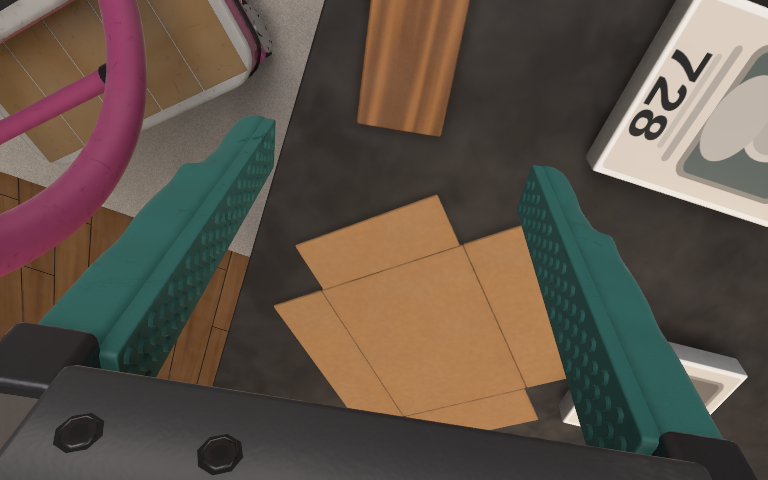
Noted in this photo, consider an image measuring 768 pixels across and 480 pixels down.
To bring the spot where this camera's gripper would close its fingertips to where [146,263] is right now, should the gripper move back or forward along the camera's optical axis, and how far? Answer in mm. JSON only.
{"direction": "back", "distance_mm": 72}

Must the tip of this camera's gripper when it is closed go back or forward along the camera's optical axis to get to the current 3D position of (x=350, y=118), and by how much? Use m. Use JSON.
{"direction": "forward", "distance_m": 0.198}

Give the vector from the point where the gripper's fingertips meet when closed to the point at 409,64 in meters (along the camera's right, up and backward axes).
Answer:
(0.011, 0.090, -0.168)

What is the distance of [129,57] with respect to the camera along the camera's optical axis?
0.656m

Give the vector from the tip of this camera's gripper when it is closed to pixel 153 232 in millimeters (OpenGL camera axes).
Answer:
(-51, -23, 64)

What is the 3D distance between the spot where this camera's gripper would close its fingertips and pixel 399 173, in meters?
0.220

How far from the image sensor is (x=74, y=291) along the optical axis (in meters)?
0.086

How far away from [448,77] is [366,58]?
5.5cm

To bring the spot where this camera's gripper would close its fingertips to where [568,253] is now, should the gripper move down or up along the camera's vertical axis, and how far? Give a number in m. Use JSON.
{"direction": "down", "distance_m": 0.027}

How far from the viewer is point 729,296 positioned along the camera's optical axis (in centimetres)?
42.4

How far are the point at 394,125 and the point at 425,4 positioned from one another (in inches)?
3.14

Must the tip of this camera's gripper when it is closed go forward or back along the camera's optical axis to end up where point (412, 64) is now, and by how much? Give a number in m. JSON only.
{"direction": "forward", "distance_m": 0.168}

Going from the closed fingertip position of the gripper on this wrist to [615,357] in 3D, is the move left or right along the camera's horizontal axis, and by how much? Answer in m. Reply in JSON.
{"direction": "right", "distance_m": 0.037}

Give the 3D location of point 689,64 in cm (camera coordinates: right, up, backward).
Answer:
(18.2, 10.4, -30.7)

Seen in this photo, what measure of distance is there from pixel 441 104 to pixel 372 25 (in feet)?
0.222

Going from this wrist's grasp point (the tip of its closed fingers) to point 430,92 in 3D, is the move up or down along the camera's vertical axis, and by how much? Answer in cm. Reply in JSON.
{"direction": "up", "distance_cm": 7.4}

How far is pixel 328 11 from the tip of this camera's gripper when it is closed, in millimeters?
204

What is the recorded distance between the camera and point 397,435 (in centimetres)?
6.1

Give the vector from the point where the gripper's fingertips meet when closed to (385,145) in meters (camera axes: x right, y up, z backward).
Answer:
(-0.004, 0.044, -0.207)

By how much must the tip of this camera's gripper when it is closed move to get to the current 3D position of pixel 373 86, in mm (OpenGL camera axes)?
(-12, 78, -178)
